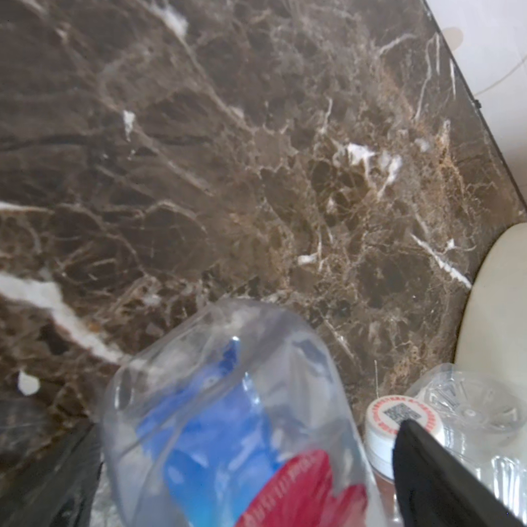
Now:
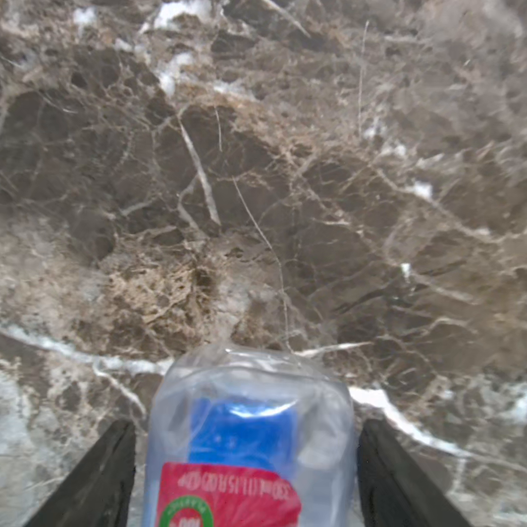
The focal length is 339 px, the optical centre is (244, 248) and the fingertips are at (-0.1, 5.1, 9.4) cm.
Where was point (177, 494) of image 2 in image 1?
out of view
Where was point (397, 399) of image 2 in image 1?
[77, 298]
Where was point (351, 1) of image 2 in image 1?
out of view
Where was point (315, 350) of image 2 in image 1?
out of view
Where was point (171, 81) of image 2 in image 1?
out of view
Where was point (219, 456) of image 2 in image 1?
out of view
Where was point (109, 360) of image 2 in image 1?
out of view
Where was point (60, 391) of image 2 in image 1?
out of view
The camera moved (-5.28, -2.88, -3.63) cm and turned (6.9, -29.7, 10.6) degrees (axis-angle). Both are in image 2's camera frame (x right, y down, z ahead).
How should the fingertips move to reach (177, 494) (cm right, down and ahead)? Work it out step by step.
In image 1: out of view, so can't triangulate
Depth ≈ 7.5 cm
Right of the camera ≈ -1.5 cm
Down from the camera ≈ 5.1 cm
From the fingertips = (right, down, depth) − fingertips = (-1.5, 5.1, 7.5) − (-0.1, 5.1, 9.4) = (-1.4, 0.0, -1.9) cm
Between the fingers? yes
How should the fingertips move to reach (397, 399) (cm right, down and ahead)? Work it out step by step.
In image 1: (77, 298)
Lens distortion: small
With the camera's turn undone = (77, 298) rotated by (-6.9, 29.7, -10.6) degrees = (277, 347)
Parallax in x = 277 − 397 = -120 px
Pixels from centre = 277 − 244 = 33 px
Depth = (focal length × move right − pixels from centre × move ahead) ÷ parallax = (339 × (-5.28) − 33 × (-3.63)) ÷ (-120) = (-1789.92 − (-119.79)) ÷ (-120) = -1670.13 ÷ (-120) = 13.9 cm
Right of the camera ≈ 6.3 cm
Down from the camera ≈ 5.8 cm
From the fingertips = (right, down, depth) − fingertips = (6.3, 5.8, 13.9) − (-0.1, 5.1, 9.4) = (6.4, 0.7, 4.5) cm
Between the fingers? no
